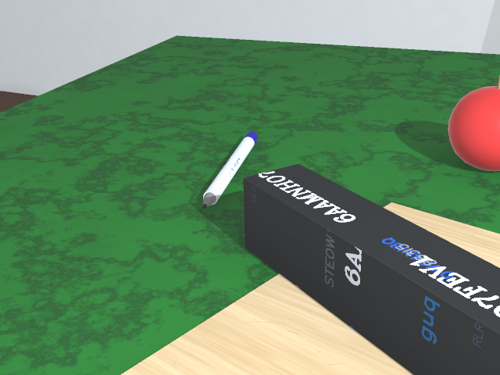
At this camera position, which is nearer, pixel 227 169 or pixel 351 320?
pixel 351 320

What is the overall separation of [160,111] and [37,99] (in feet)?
0.47

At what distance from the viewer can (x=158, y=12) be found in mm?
3039

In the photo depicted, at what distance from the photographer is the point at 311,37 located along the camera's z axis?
2.78 metres

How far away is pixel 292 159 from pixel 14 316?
0.27m

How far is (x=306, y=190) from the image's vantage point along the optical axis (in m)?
0.40

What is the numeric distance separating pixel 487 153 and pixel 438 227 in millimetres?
94

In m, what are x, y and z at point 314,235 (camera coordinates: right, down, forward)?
(0.033, 0.025, 0.364)

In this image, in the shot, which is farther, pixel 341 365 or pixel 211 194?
pixel 211 194

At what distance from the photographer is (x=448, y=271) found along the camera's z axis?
311 mm

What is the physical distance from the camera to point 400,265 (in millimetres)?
317

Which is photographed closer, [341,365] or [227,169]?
[341,365]

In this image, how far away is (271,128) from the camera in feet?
2.12

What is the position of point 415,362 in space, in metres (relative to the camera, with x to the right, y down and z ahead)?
(0.074, 0.078, 0.316)

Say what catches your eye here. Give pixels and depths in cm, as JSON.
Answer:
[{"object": "pen", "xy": [229, 170], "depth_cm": 52.9}]

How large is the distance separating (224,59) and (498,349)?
680 millimetres

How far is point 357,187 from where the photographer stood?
52.0cm

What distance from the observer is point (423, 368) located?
0.31m
